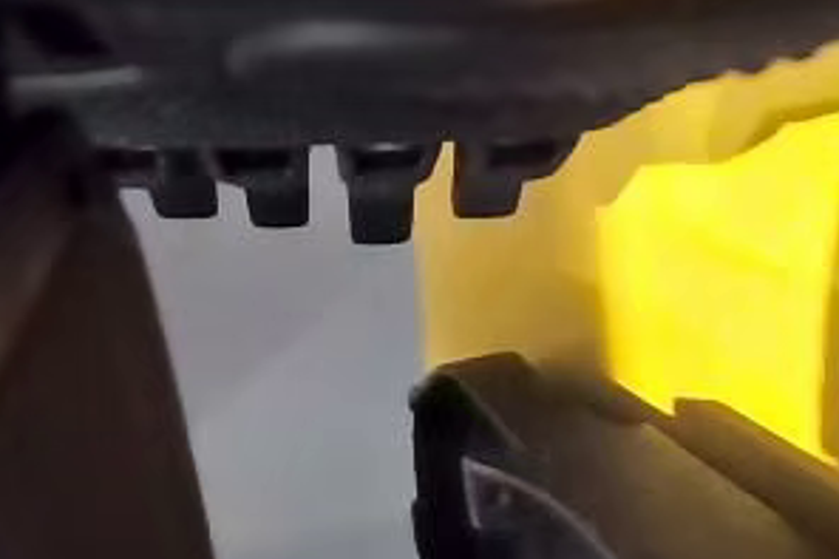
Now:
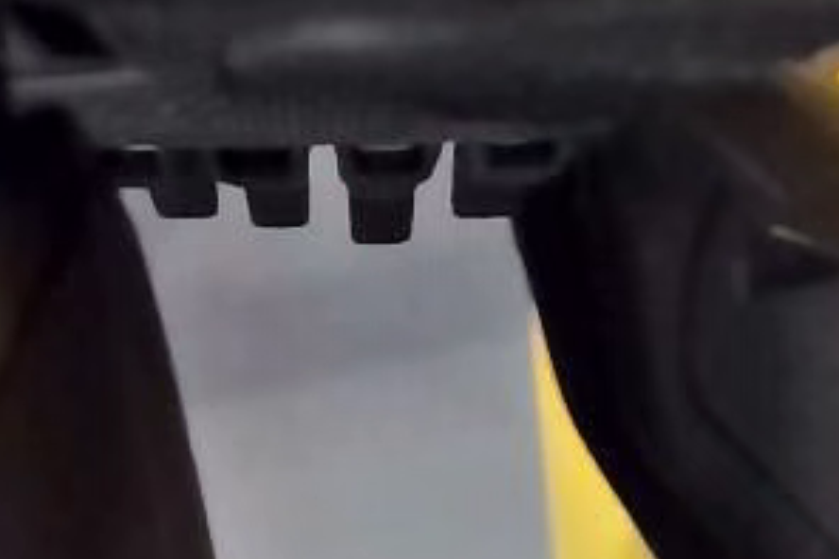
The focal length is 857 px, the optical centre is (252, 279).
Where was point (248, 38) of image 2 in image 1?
on the gripper
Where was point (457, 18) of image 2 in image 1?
on the gripper
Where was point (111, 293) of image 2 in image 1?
on the gripper
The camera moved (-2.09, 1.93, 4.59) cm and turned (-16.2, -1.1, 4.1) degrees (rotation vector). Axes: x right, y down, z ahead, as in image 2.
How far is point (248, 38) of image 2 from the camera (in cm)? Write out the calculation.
Match in image 1: it moves with the camera, so can't triangulate
Depth ≈ 6.1 cm
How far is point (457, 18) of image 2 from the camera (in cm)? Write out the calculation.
Match in image 1: it moves with the camera, so can't triangulate
Depth ≈ 5.9 cm
